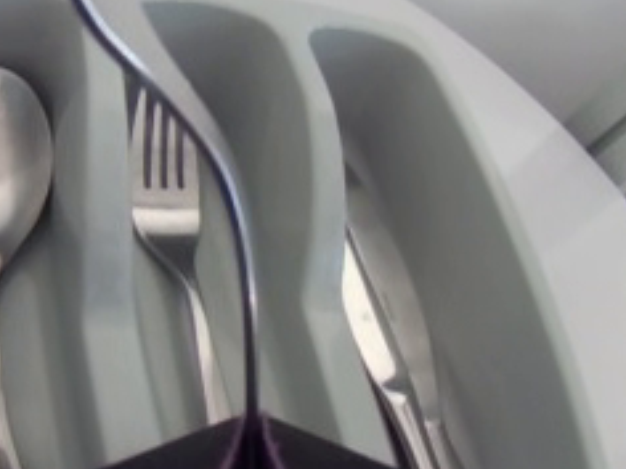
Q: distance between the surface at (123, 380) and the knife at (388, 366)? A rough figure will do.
9 cm
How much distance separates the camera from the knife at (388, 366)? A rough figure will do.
19 cm
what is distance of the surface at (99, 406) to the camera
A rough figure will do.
13 cm
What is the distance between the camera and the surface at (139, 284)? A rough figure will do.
17 cm
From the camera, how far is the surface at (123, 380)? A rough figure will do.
14 cm
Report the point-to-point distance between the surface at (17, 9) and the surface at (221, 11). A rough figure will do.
6 cm
